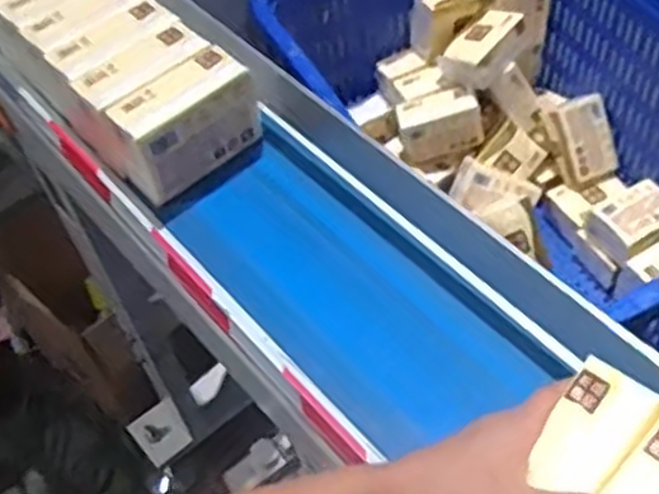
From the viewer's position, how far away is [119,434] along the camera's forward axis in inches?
60.46

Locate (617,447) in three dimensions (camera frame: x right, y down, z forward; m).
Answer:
(0.145, 0.101, 0.423)

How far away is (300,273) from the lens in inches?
32.45

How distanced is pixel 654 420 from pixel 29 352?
1.237 meters

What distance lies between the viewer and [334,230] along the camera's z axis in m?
0.821

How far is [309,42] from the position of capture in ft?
4.170

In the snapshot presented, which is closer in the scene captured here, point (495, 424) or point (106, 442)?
point (495, 424)

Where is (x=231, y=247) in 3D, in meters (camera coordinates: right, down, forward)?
(-0.089, 0.000, 0.798)

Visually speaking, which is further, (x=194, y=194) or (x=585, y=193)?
(x=585, y=193)

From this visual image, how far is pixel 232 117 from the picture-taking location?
0.760 m

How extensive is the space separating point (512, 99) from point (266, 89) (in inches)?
24.11

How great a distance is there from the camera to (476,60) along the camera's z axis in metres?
1.233

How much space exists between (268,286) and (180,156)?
0.152 meters

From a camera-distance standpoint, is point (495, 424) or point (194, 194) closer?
point (495, 424)

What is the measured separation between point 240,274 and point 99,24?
26.5 cm

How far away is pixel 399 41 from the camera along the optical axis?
133.3 cm

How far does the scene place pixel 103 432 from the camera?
5.047ft

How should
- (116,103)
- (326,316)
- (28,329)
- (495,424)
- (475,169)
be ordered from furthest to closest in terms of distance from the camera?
1. (28,329)
2. (475,169)
3. (326,316)
4. (116,103)
5. (495,424)

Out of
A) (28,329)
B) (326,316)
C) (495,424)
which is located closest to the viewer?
(495,424)

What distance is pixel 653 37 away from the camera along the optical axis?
116.3 centimetres

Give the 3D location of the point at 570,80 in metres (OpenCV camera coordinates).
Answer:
(0.385, -0.265, 1.336)

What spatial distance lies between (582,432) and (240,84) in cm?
44.1

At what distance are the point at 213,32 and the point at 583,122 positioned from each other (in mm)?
670
